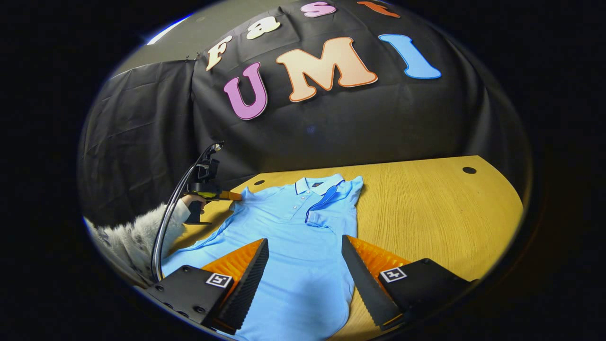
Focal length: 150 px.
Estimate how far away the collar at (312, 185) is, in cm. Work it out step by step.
Real span ~ 15.0 cm
Edge pixels: (295, 188), (338, 183)
Span in pixels = sqrt((338 - 295)**2 + (188 - 183)**2) = 43 px
Distance from the camera = focal length * real span / span in pixels = 150 * 15.0 / 43 = 52.3 cm
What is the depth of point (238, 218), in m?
0.399
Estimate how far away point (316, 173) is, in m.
0.621
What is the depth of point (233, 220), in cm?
38.9
